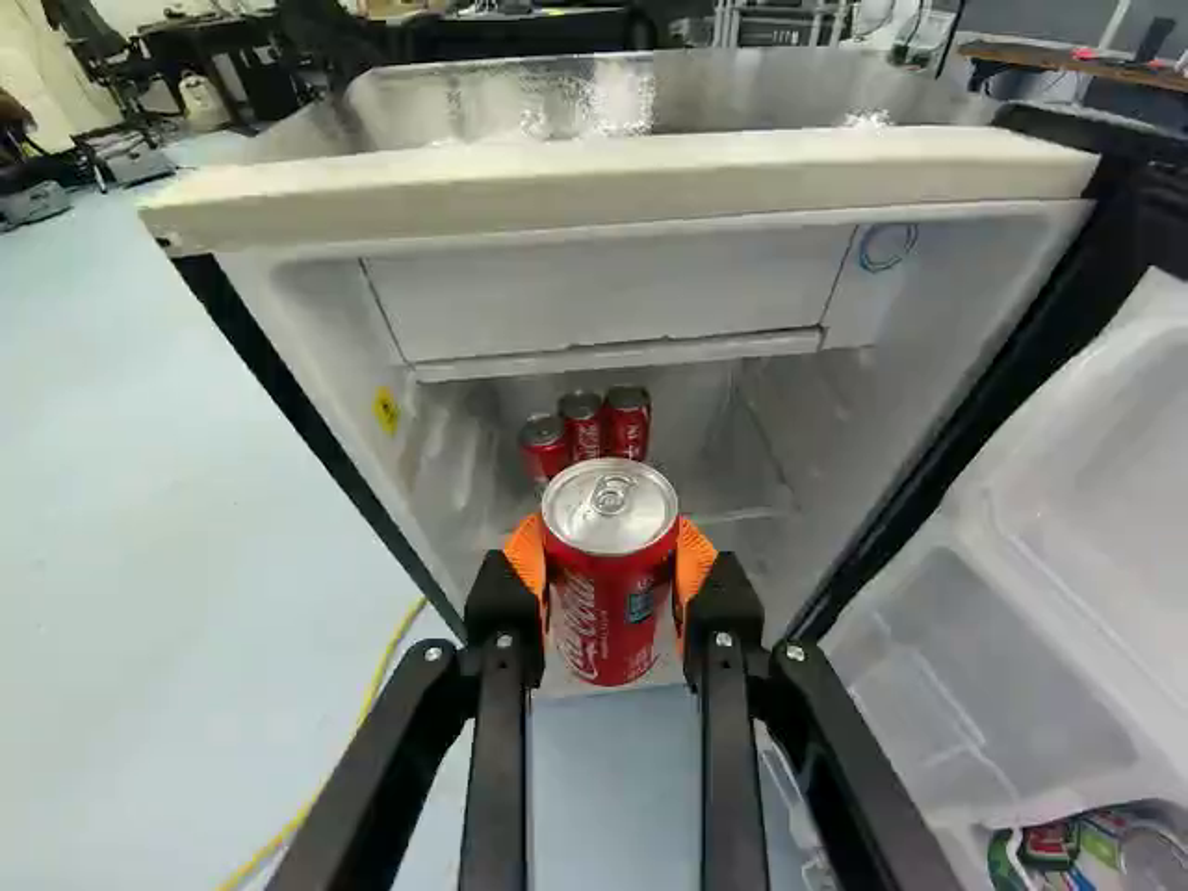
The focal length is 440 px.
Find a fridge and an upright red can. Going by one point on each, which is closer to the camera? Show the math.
Fridge: pixel (615, 186), depth ≈ 19.0 cm
Upright red can: pixel (611, 596), depth ≈ 14.9 cm
Depths: 14.9 < 19.0
Closer to the camera: upright red can
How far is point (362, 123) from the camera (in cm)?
27.0
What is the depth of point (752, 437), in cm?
65.9
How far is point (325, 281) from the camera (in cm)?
25.1
